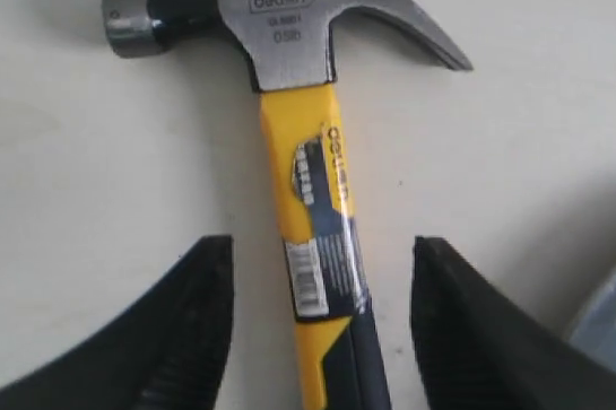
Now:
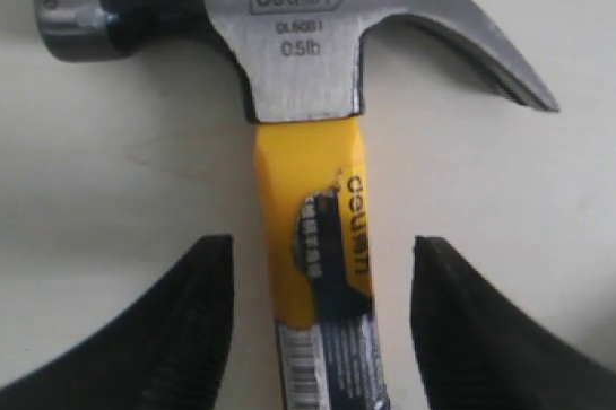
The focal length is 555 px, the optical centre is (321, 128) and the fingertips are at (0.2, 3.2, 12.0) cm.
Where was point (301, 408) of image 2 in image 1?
[306, 304]
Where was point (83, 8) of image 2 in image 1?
[136, 17]
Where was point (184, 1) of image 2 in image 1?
[204, 8]
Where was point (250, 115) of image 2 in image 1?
[255, 87]
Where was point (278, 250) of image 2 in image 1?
[281, 185]
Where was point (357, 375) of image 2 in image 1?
[345, 276]
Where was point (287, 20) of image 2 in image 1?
[276, 16]
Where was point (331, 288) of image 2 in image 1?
[321, 211]
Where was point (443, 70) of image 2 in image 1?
[392, 48]
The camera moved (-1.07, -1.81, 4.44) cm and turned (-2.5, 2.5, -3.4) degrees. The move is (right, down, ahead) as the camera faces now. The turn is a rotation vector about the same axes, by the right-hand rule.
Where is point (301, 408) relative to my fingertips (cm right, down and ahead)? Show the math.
Match in image 1: (306, 304)
Lens distortion: small
Corrected for the turn = (306, 304) rotated by (2.5, -2.5, 3.4) degrees = (272, 276)
Shift in y = 276 − 408 = -132 px
Pixels from centre = 276 − 128 = 148 px
Depth = (focal length × move down − pixels from centre × move ahead) ÷ shift = (555 × (-1.81) − 148 × 4.44) ÷ (-132) = (-1004.55 − 657.12) ÷ (-132) = -1661.67 ÷ (-132) = 12.6 cm
Right of the camera = (x − centre x) × depth ÷ focal length = (301 − 321) × 12.6 ÷ 555 = -0.5 cm
Down from the camera = (y − centre y) × depth ÷ focal length = (408 − 128) × 12.6 ÷ 555 = 6.4 cm
From the fingertips = (right, down, depth) − fingertips = (-0.5, 6.4, 12.6) − (0.2, 3.2, 12.0) = (-0.7, 3.2, 0.6) cm
Between the fingers? no
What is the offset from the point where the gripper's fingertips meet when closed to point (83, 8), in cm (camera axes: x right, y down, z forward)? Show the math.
Match in image 1: (136, 17)
Lens distortion: small
Corrected for the turn = (136, 17) rotated by (2.5, -2.5, 3.4) degrees = (114, -22)
Shift in x = 114 − 83 = 31 px
Pixels from centre = 114 − 321 = -207 px
Depth = (focal length × move right − pixels from centre × move ahead) ÷ shift = (555 × (-1.07) − (-207) × 4.44) ÷ 31 = (-593.85 − (-919.08)) ÷ 31 = 325.23 ÷ 31 = 10.5 cm
Right of the camera = (x − centre x) × depth ÷ focal length = (83 − 321) × 10.5 ÷ 555 = -4.5 cm
Down from the camera = (y − centre y) × depth ÷ focal length = (8 − 128) × 10.5 ÷ 555 = -2.3 cm
From the fingertips = (right, down, depth) − fingertips = (-4.5, -2.3, 10.5) − (0.2, 3.2, 12.0) = (-4.7, -5.5, -1.5) cm
Between the fingers? no
